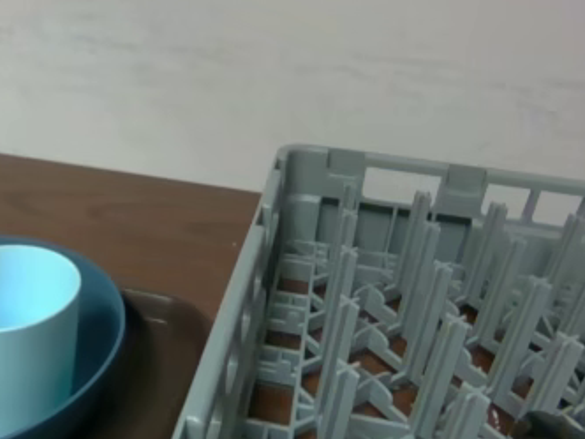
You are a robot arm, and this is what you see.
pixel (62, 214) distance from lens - 52cm
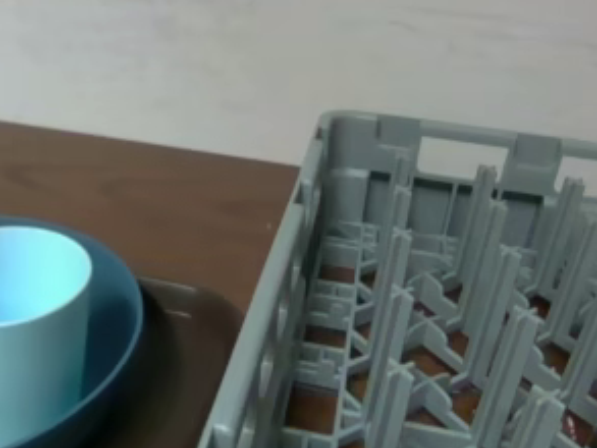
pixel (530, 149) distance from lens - 45cm
